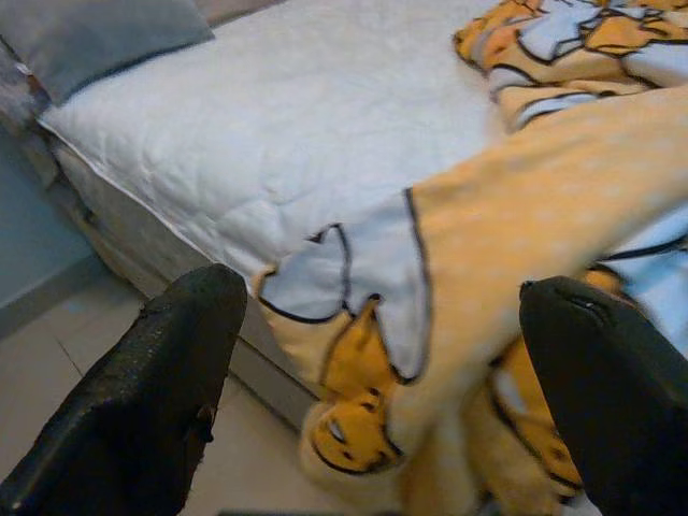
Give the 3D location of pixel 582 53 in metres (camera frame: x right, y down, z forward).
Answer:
(0.234, -0.207, 0.440)

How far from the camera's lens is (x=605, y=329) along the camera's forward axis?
0.241 feet

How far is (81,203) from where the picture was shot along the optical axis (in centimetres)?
113.4

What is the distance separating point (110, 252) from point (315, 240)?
0.936m

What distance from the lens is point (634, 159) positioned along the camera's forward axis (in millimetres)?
295

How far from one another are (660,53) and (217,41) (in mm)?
942

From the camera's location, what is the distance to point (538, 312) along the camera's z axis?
0.311 feet

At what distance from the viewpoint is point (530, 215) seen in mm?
306

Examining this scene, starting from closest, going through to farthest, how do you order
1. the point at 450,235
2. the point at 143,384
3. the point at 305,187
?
the point at 143,384 → the point at 450,235 → the point at 305,187

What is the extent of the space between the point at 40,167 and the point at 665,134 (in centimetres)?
119.9

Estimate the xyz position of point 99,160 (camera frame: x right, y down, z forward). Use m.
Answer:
(-0.444, -0.174, 0.775)

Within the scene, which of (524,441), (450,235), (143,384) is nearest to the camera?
(143,384)

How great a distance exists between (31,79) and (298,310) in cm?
89.4

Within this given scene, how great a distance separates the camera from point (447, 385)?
11.88 inches

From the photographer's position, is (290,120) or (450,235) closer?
(450,235)

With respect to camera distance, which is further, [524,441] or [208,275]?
[524,441]

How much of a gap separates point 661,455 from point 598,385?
1.4 cm

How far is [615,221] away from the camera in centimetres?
27.6

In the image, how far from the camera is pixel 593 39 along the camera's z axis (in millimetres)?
447

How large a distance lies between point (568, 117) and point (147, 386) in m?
0.372

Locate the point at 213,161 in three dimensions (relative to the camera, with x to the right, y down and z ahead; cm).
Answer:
(-18.3, -13.1, 59.2)

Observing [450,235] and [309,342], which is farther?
[309,342]

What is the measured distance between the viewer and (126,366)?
0.063m
